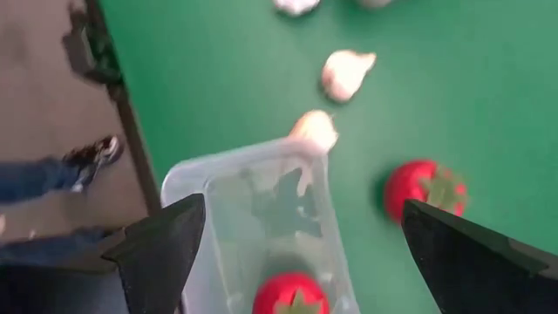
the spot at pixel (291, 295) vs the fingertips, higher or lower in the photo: Lower
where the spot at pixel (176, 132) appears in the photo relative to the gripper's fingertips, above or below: Above
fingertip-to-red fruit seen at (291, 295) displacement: Left by 0.1 cm, down by 14.0 cm and forward by 9.1 cm
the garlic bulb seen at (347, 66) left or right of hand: Right
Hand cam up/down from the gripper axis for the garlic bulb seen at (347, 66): Up
